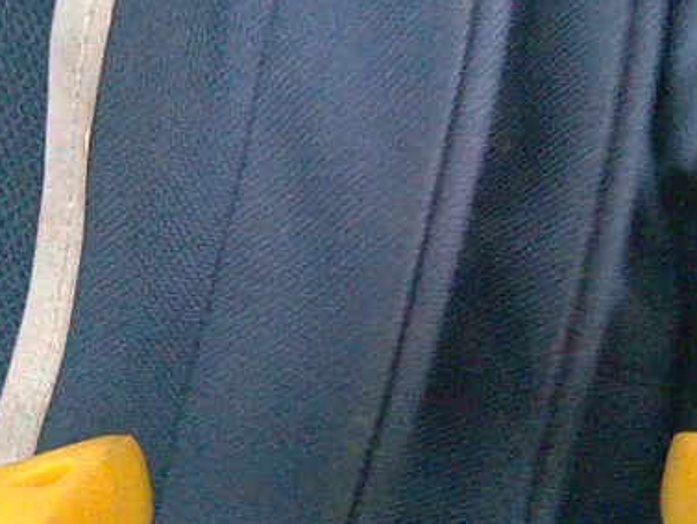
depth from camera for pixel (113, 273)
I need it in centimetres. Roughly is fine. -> 11 centimetres
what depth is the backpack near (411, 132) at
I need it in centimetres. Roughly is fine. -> 9 centimetres
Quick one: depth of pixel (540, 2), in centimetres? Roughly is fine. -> 10 centimetres
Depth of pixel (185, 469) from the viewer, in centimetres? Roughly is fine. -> 11 centimetres
